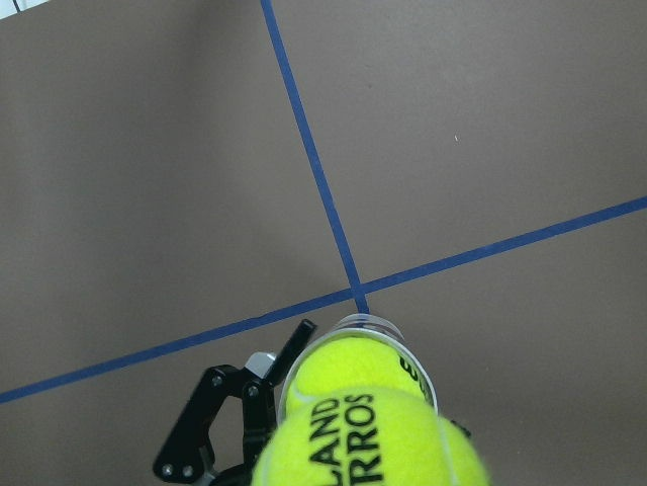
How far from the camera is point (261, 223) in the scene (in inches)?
17.88

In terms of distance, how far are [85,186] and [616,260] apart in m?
0.515

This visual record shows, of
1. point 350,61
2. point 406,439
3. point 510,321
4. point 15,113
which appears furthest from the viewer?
point 15,113

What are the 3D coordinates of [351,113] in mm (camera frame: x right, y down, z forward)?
(27, -124, 454)

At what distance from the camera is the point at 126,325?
18.12 inches

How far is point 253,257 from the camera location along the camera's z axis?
1.482ft

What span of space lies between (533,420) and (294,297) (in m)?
0.238

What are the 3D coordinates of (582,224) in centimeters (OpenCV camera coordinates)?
(23.3, -1.5, 41.9)

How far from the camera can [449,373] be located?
16.52 inches

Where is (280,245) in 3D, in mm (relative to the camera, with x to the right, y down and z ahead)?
(-42, 4, 450)

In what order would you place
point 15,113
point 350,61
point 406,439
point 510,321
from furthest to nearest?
point 15,113, point 350,61, point 510,321, point 406,439

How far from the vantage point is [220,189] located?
46.2 centimetres

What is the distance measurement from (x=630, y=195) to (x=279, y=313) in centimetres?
33.6

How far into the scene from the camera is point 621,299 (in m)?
0.409

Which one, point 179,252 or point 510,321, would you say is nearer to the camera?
point 510,321

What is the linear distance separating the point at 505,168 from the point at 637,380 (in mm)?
215

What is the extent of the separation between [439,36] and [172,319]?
14.87 inches

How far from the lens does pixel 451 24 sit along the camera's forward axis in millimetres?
451

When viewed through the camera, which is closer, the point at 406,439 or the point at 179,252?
the point at 406,439

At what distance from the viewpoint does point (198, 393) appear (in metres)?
0.236

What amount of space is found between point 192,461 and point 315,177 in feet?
0.934

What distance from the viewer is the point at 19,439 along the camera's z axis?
462 millimetres
